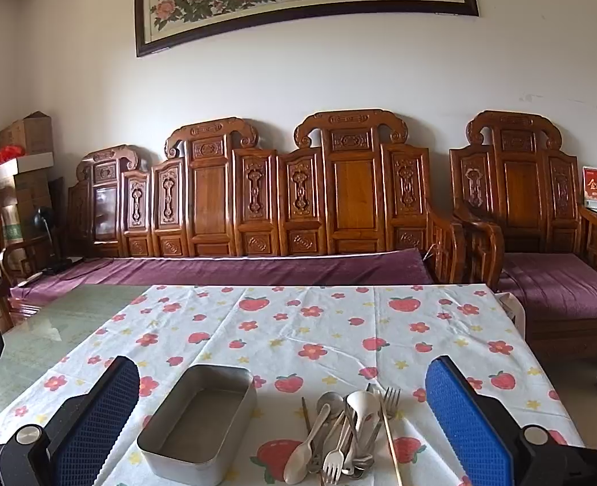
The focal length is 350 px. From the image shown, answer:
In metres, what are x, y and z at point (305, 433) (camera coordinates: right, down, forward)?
(0.013, 0.276, 0.460)

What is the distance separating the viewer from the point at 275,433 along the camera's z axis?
0.465 metres

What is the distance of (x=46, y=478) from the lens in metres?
0.053

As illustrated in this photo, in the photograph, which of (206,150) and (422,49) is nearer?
(422,49)

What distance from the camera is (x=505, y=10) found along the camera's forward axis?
123.5 centimetres

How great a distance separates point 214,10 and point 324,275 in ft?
4.780

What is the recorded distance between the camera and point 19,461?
49 millimetres

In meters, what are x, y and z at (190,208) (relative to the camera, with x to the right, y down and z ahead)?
(-0.552, -0.181, 1.741)

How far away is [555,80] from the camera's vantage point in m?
1.275

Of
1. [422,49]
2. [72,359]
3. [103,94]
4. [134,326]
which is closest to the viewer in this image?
[72,359]

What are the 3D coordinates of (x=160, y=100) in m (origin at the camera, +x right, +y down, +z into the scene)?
(-0.747, -0.792, 1.722)

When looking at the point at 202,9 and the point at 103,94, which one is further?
the point at 103,94

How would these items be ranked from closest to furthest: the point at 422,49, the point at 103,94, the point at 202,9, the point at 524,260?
1. the point at 524,260
2. the point at 422,49
3. the point at 202,9
4. the point at 103,94

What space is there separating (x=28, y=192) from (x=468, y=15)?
2633mm

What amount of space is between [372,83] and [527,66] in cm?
81.8

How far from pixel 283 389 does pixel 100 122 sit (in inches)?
78.53

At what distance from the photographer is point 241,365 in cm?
64.1

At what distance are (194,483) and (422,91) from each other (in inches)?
65.52

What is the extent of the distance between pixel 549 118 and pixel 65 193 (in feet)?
9.472

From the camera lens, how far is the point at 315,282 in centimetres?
128.6

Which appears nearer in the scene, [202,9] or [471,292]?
[471,292]

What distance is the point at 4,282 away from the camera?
146.0 centimetres

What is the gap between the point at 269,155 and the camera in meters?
1.639
